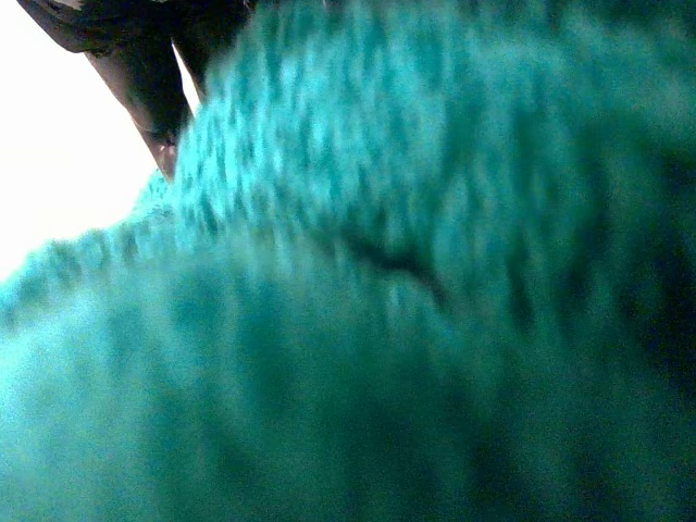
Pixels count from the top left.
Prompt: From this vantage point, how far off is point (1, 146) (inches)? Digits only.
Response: 28.3

